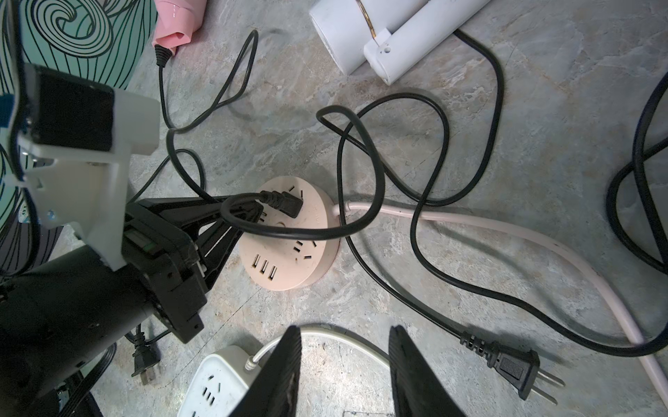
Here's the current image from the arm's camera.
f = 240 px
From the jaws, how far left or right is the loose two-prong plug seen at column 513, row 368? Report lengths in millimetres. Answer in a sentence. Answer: In the left-right direction, the loose two-prong plug seen at column 513, row 368 is displaced from the claw by 118 mm to the right.
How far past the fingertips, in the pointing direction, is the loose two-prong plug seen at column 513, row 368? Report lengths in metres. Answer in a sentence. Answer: The fingertips would come level with the loose two-prong plug seen at column 513, row 368 after a forward move of 0.035 m.
